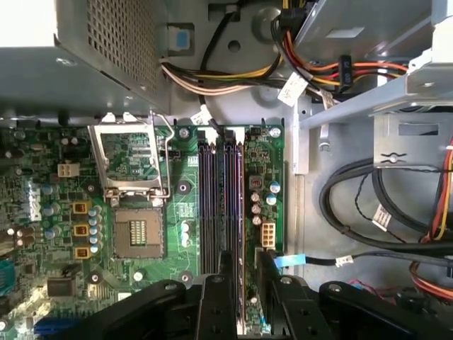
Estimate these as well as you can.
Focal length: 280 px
Determine the physical width of the CPU socket @ <137, 230>. -> 3.9 centimeters.
depth from camera for the ram @ <241, 206> -> 21.4 centimeters.
